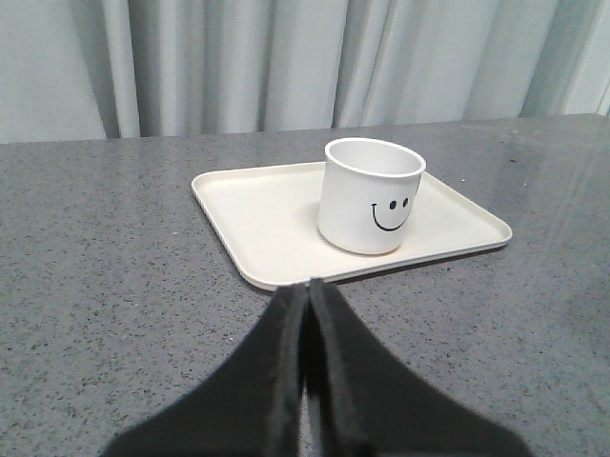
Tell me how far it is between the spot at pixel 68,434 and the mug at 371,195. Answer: About 27 cm
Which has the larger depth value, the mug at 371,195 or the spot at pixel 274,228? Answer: The spot at pixel 274,228
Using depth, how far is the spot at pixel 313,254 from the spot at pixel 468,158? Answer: About 40 cm
